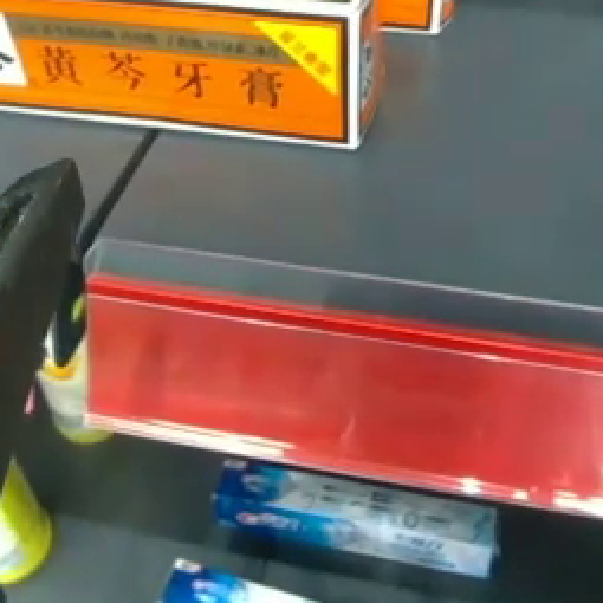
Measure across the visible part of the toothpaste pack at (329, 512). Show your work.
Real span ≈ 20.1 cm
Edge pixels: (217, 491), (496, 544)
Span in pixels = sqrt((496 - 217)^2 + (544 - 491)^2) = 284 px
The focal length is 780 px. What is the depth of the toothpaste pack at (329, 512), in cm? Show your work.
Distance = focal length * real span / span in pixels = 780 * 20.1 / 284 = 55.2 cm
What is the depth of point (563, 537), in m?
0.575
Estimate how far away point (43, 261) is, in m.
0.111
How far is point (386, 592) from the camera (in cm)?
54.6
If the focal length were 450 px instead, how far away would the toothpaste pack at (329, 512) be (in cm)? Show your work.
Distance = focal length * real span / span in pixels = 450 * 20.1 / 284 = 31.8 cm
